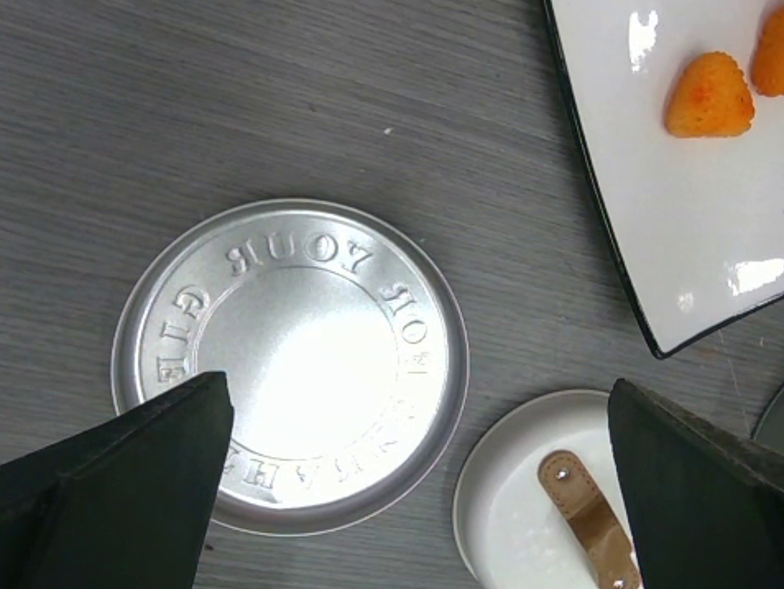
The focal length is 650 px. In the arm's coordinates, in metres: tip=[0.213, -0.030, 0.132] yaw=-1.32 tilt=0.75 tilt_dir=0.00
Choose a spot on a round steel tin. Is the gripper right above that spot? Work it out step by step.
Round steel tin: pixel (331, 321)
Where the gripper would land: (356, 310)
Offset right in the picture ≈ -0.010 m
Offset up in the picture ≈ -0.005 m
Picture right, in the arm's axes = (cos(yaw), sin(yaw)) = (cos(-1.32), sin(-1.32)) = (0.248, -0.969)
Picture up, in the arm's axes = (-sin(yaw), cos(yaw)) = (0.969, 0.248)
Move = offset right × picture right + offset up × picture up = -0.010 × (0.248, -0.969) + (-0.005) × (0.969, 0.248) = (-0.007, 0.008) m
Target = tip + move = (0.213, -0.030) + (-0.007, 0.008) = (0.206, -0.022) m
Distance to move = √((-0.007)² + 0.008²) = 0.011 m
Lined up (within 0.02 m)? 0.011 < 0.02, so yes
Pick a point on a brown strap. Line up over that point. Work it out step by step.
Brown strap: pixel (571, 489)
Where the gripper would land: (356, 310)
Offset right in the picture ≈ 0.087 m
Offset up in the picture ≈ -0.075 m
Picture right, in the arm's axes = (cos(yaw), sin(yaw)) = (cos(-1.32), sin(-1.32)) = (0.248, -0.969)
Picture up, in the arm's axes = (-sin(yaw), cos(yaw)) = (0.969, 0.248)
Move = offset right × picture right + offset up × picture up = 0.087 × (0.248, -0.969) + (-0.075) × (0.969, 0.248) = (-0.051, -0.103) m
Target = tip + move = (0.213, -0.030) + (-0.051, -0.103) = (0.162, -0.133) m
Distance to move = √((-0.051)² + (-0.103)²) = 0.115 m
Lined up before the move (within 0.02 m)? 0.115 ≥ 0.02, so no
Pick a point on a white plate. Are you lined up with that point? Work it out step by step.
White plate: pixel (725, 226)
Where the gripper would land: (356, 310)
Offset right in the picture ≈ 0.158 m
Offset up in the picture ≈ 0.035 m
Picture right, in the arm's axes = (cos(yaw), sin(yaw)) = (cos(-1.32), sin(-1.32)) = (0.248, -0.969)
Picture up, in the arm's axes = (-sin(yaw), cos(yaw)) = (0.969, 0.248)
Move = offset right × picture right + offset up × picture up = 0.158 × (0.248, -0.969) + 0.035 × (0.969, 0.248) = (0.073, -0.144) m
Target = tip + move = (0.213, -0.030) + (0.073, -0.144) = (0.286, -0.174) m
Distance to move = √(0.073² + (-0.144)²) = 0.161 m
Lined up (within 0.02 m)? 0.161 ≥ 0.02, so no
